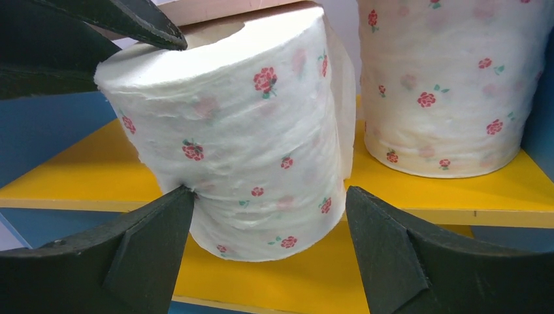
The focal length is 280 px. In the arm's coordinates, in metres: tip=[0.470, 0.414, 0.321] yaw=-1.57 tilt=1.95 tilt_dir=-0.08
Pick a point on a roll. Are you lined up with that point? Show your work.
Roll: at (235, 107)
Going straight down, the gripper lands at: (269, 191)
Offset right in the image ≈ -0.001 m
Offset up in the image ≈ -0.021 m (measured parallel to the ground, though from here the point appears above the landing spot)
Image right, in the arm's axes = (cos(yaw), sin(yaw)) = (cos(-1.57), sin(-1.57)) = (0.001, -1.000)
Image up, in the arm's axes = (-sin(yaw), cos(yaw)) = (1.000, 0.001)
Move = offset right × image right + offset up × image up = -0.001 × (0.001, -1.000) + (-0.021) × (1.000, 0.001) = (-0.021, 0.001) m
New position = tip + move = (0.470, 0.414) + (-0.021, 0.001) = (0.449, 0.415) m
Distance to move = √((-0.021)² + 0.001²) = 0.021 m
Lined up (within 0.02 m)? 0.021 ≥ 0.02, so no
